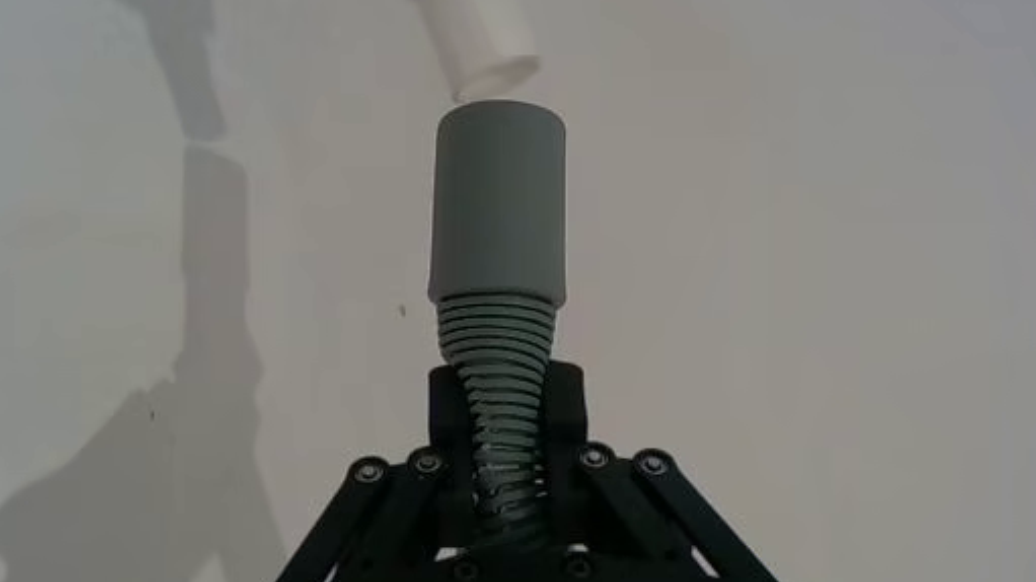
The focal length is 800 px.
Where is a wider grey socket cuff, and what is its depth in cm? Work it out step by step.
Position in the image: (501, 205)
Opposite edges: (497, 102), (497, 291)
Size in the image = 291 − 102 = 189 px
Physical size ≈ 4.0 cm
Distance from the camera = focal length × physical size / size in the image = 800 × 4.0 / 189 = 16.9 cm
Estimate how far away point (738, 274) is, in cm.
47.3
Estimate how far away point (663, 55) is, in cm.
50.0
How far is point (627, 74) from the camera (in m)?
0.501
